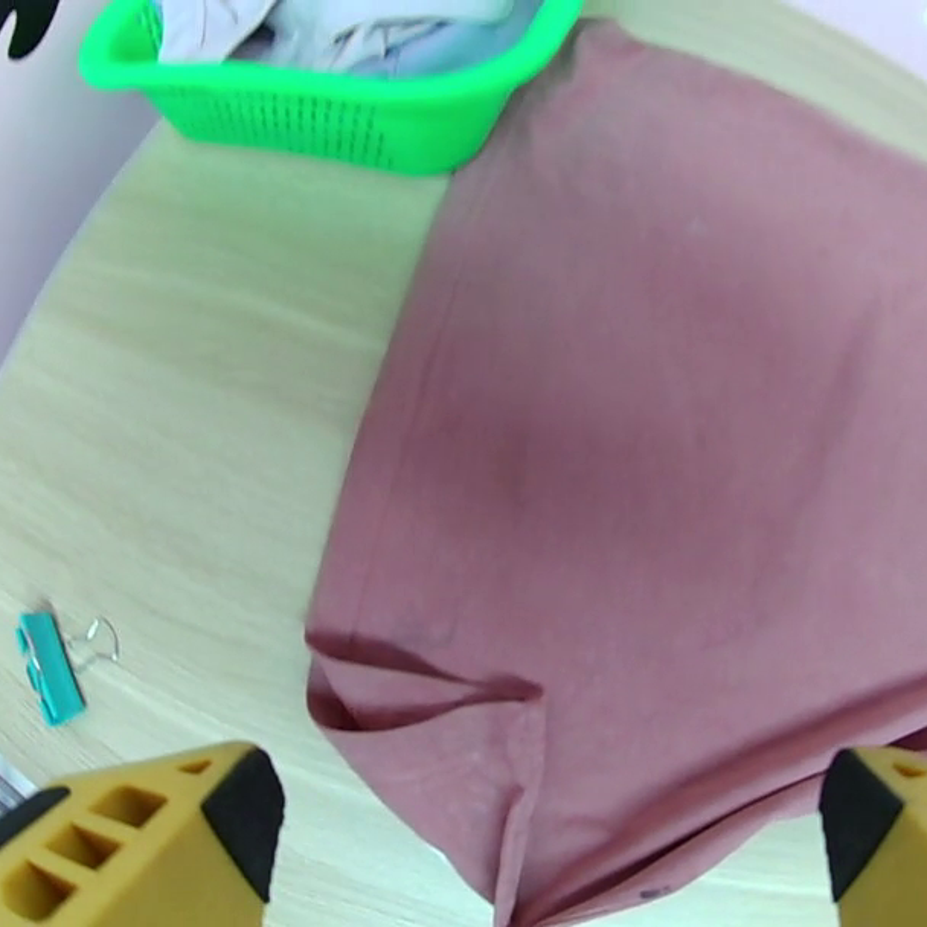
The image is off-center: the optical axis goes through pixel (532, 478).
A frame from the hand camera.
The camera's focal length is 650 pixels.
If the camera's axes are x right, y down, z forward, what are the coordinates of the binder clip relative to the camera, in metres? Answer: [-0.220, 0.087, 0.203]
